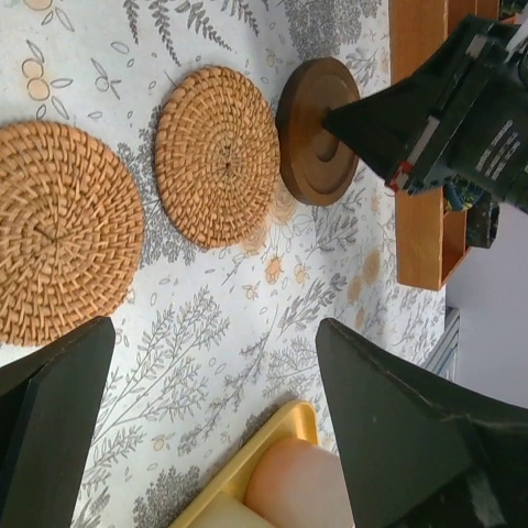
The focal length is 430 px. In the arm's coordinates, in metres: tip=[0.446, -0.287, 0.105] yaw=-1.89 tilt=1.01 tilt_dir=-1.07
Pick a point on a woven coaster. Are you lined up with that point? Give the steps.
Woven coaster: pixel (36, 211)
Where the gripper would land if it went straight down: (85, 284)
Error right in the picture ≈ -0.021 m
Error up in the picture ≈ 0.035 m
Picture right, in the arm's axes = (cos(yaw), sin(yaw)) = (cos(-1.89), sin(-1.89)) = (-0.314, -0.949)
Picture up, in the arm's axes = (-sin(yaw), cos(yaw)) = (0.949, -0.314)
Move = error right × picture right + error up × picture up = -0.021 × (-0.314, -0.949) + 0.035 × (0.949, -0.314) = (0.040, 0.009) m
New position = tip + move = (0.446, -0.287) + (0.040, 0.009) = (0.486, -0.278) m
Length of the move = √(0.040² + 0.009²) = 0.041 m
Lined up (within 0.02 m)? 0.041 ≥ 0.02, so no
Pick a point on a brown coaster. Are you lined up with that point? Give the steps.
Brown coaster: pixel (317, 167)
Where the gripper would land if it went straight down: (85, 284)
Error right in the picture ≈ 0.194 m
Error up in the picture ≈ 0.058 m
Picture right, in the arm's axes = (cos(yaw), sin(yaw)) = (cos(-1.89), sin(-1.89)) = (-0.314, -0.949)
Picture up, in the arm's axes = (-sin(yaw), cos(yaw)) = (0.949, -0.314)
Move = error right × picture right + error up × picture up = 0.194 × (-0.314, -0.949) + 0.058 × (0.949, -0.314) = (-0.006, -0.202) m
New position = tip + move = (0.446, -0.287) + (-0.006, -0.202) = (0.440, -0.489) m
Length of the move = √((-0.006)² + (-0.202)²) = 0.202 m
Lined up (within 0.02 m)? 0.202 ≥ 0.02, so no
